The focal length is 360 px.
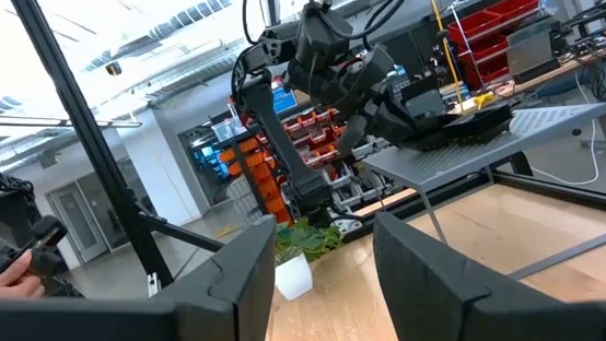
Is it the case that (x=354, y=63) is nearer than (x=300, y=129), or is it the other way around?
(x=354, y=63)

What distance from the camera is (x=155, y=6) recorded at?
347.9 cm

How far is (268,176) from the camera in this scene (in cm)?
259.7

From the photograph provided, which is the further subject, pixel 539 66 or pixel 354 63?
pixel 539 66

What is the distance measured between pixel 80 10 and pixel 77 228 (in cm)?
281.9

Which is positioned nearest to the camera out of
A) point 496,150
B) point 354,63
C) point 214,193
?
point 496,150

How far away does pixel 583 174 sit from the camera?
7.721 ft

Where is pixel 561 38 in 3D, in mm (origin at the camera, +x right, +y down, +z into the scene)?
(1703, -870, 2398)

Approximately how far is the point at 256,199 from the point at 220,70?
2890 millimetres

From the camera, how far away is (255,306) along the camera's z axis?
0.241 ft

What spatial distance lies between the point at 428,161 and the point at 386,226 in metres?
0.405

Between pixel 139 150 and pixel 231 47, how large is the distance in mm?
1907

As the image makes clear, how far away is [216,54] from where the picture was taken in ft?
15.047

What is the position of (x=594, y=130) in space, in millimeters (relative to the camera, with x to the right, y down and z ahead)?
(2188, -301, 2751)

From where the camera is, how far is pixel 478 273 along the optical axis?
69 millimetres

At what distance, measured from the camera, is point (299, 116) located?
7.382 ft

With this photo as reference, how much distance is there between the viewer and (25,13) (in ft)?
2.025

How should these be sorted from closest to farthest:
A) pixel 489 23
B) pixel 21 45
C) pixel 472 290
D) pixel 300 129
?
pixel 472 290
pixel 300 129
pixel 21 45
pixel 489 23

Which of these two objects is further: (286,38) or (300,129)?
(300,129)

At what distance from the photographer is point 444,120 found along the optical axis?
1.713 feet

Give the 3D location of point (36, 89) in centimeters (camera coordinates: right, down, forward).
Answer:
(-286.8, -87.7, 366.1)

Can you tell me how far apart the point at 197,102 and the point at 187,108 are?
0.166m

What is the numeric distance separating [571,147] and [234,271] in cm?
354.5
